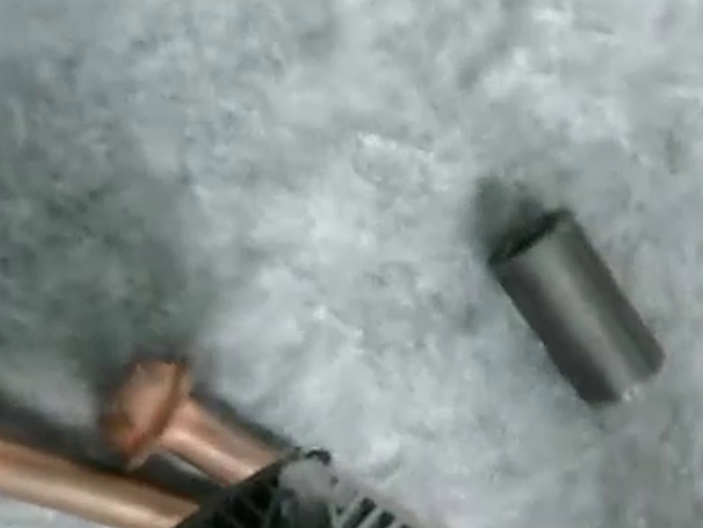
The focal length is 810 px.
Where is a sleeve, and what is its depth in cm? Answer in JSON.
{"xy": [577, 306], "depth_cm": 14.4}
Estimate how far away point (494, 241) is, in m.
0.153
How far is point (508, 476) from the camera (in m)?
0.158
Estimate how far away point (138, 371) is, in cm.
13.0
